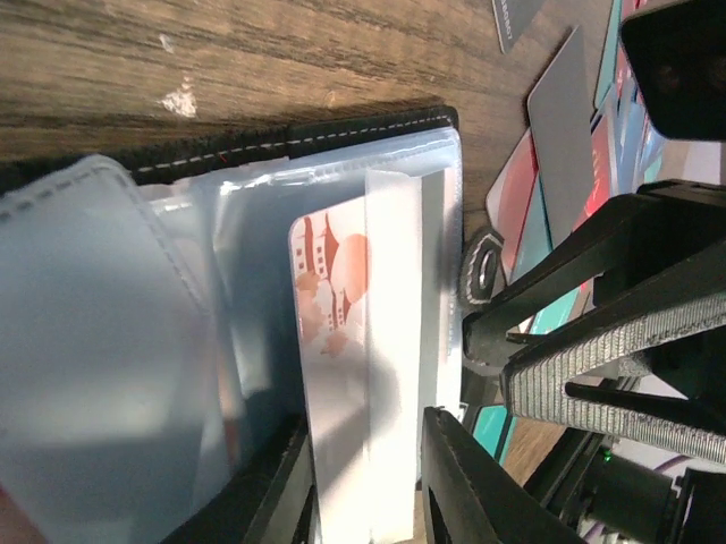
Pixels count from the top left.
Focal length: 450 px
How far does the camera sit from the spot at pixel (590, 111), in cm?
Maybe 21.2 centimetres.
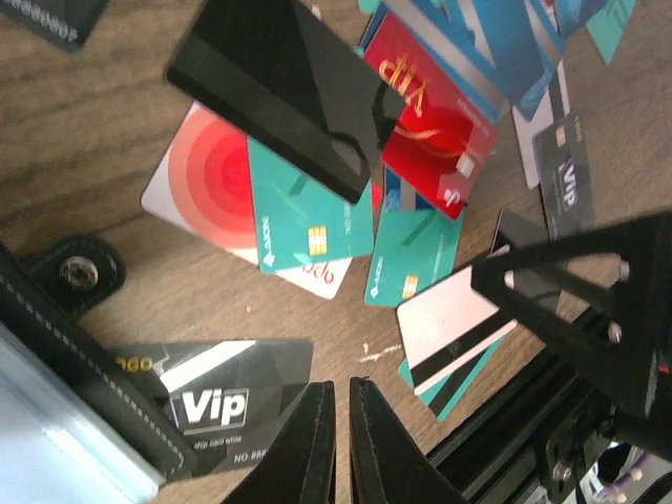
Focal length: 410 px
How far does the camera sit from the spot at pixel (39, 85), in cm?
Maybe 11.5 centimetres.
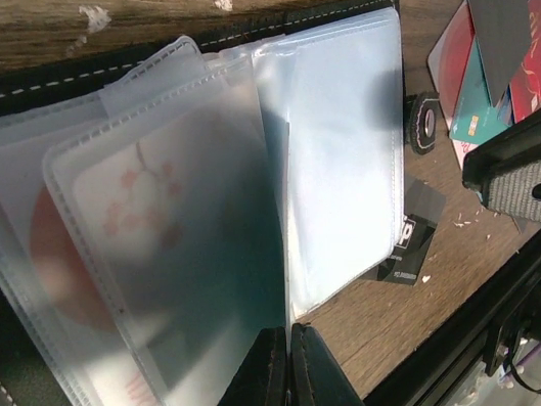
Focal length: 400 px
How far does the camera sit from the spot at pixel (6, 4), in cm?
Maybe 7.5 centimetres.
